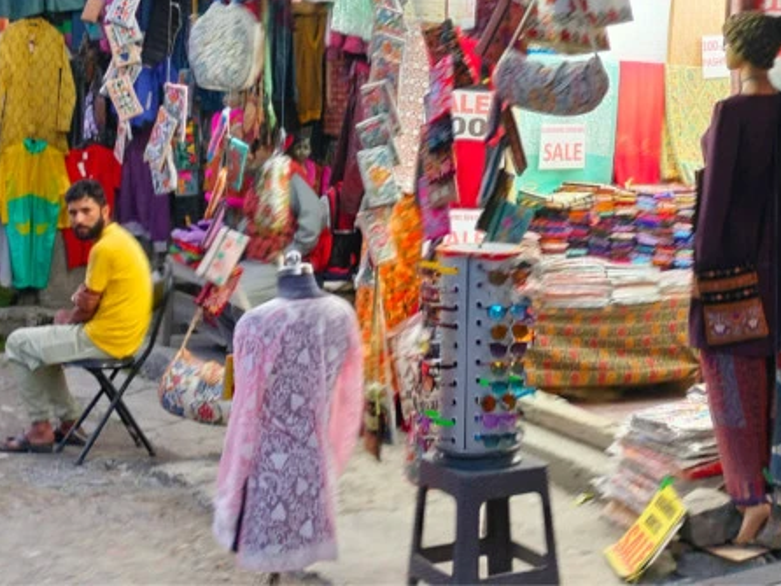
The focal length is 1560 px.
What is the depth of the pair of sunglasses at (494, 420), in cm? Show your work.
Endpoints: (474, 420), (518, 421)
True span: about 14.5 cm
Apparent span = sqrt((518 - 474)^2 + (421 - 420)^2) = 44 px
Distance from the camera = focal length * true span / apparent span = 1560 * 14.5 / 44 = 514.1 cm
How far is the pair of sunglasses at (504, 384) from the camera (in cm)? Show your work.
Endpoints: (475, 379), (525, 387)
True span: about 16.4 cm
Apparent span = sqrt((525 - 475)^2 + (387 - 379)^2) = 51 px
Distance from the camera = focal length * true span / apparent span = 1560 * 16.4 / 51 = 501.6 cm
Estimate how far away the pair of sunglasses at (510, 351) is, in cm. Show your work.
Endpoints: (489, 350), (526, 350)
True span: about 12.2 cm
Apparent span = 526 - 489 = 37 px
Distance from the camera = focal length * true span / apparent span = 1560 * 12.2 / 37 = 514.4 cm
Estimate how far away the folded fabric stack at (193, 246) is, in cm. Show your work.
Endpoints: (192, 223), (192, 266)
True span: about 25.8 cm
Apparent span = 266 - 223 = 43 px
Distance from the camera = focal length * true span / apparent span = 1560 * 25.8 / 43 = 936.0 cm
